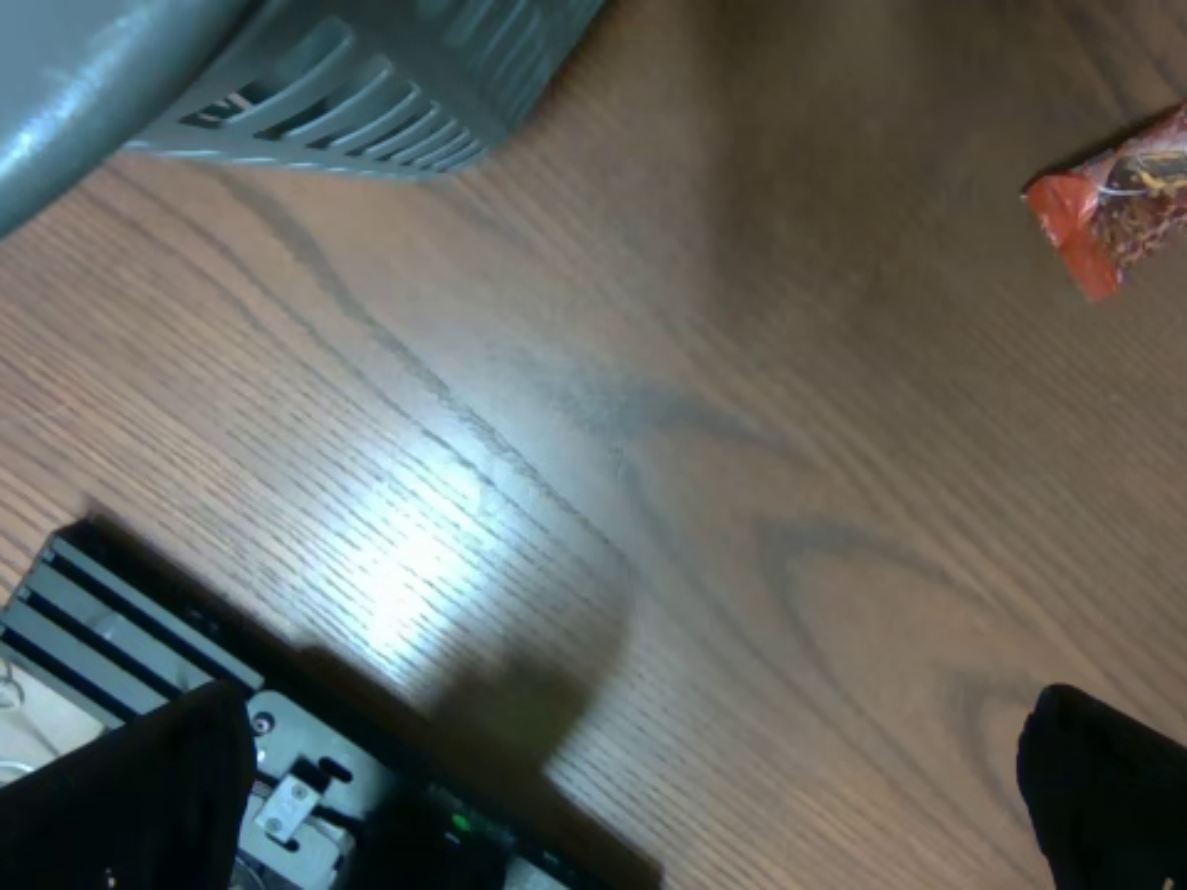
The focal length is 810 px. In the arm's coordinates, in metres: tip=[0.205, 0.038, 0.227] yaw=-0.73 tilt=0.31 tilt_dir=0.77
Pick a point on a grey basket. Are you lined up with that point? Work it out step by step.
Grey basket: at (367, 87)
Going straight down, the gripper lands at: (620, 443)
Gap right in the image ≈ -0.046 m
Gap up in the image ≈ 0.090 m
Image right, in the arm's axes = (cos(yaw), sin(yaw)) = (cos(-0.73), sin(-0.73)) = (0.745, -0.667)
Image up, in the arm's axes = (-sin(yaw), cos(yaw)) = (0.667, 0.745)
Move = gap right × image right + gap up × image up = -0.046 × (0.745, -0.667) + 0.090 × (0.667, 0.745) = (0.026, 0.098) m
Goal = tip + move = (0.205, 0.038) + (0.026, 0.098) = (0.231, 0.136) m
Distance to move = √(0.026² + 0.098²) = 0.101 m
Lined up (within 0.02 m)? 0.101 ≥ 0.02, so no
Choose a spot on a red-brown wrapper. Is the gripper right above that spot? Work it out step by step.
Red-brown wrapper: at (1114, 206)
Going straight down, the gripper lands at: (620, 443)
Gap right in the image ≈ 0.188 m
Gap up in the image ≈ 0.096 m
Image right, in the arm's axes = (cos(yaw), sin(yaw)) = (cos(-0.73), sin(-0.73)) = (0.745, -0.667)
Image up, in the arm's axes = (-sin(yaw), cos(yaw)) = (0.667, 0.745)
Move = gap right × image right + gap up × image up = 0.188 × (0.745, -0.667) + 0.096 × (0.667, 0.745) = (0.204, -0.054) m
Goal = tip + move = (0.205, 0.038) + (0.204, -0.054) = (0.409, -0.016) m
Distance to move = √(0.204² + (-0.054)²) = 0.211 m
Lined up (within 0.02 m)? 0.211 ≥ 0.02, so no
